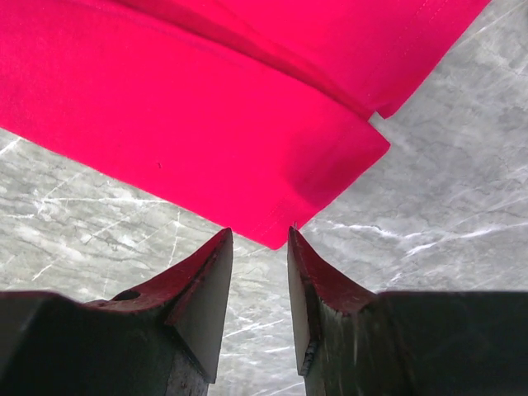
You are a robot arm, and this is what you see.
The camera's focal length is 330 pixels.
**how far is the hand from the red cloth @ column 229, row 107 at the finger tips
(in inches) Format: JSON**
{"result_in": 2.7}

